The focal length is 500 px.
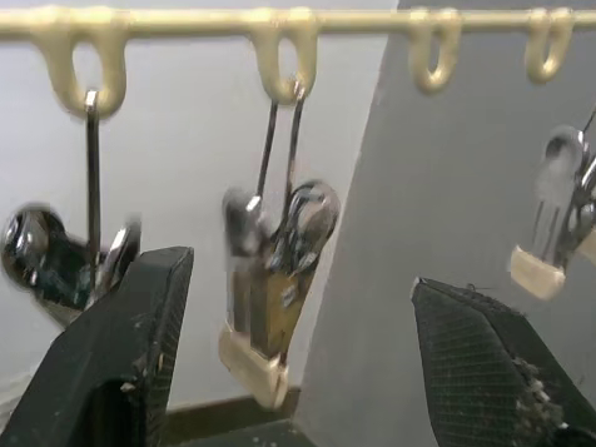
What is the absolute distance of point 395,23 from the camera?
163 millimetres

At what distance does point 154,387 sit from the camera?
65mm

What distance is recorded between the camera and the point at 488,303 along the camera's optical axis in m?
0.09

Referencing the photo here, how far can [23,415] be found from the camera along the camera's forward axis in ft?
0.19

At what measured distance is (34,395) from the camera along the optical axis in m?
0.06

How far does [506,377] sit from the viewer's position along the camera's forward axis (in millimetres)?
72

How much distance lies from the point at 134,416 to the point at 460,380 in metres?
0.05

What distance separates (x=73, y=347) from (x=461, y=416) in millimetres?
62

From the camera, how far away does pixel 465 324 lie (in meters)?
0.09

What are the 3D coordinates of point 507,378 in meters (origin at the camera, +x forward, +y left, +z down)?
(0.072, -0.030, 0.022)

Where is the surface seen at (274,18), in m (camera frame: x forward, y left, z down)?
(0.141, 0.007, -0.057)

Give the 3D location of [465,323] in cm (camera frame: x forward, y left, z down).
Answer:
(8.7, -2.9, 1.7)

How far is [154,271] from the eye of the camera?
0.09 meters

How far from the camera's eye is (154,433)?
0.07 metres
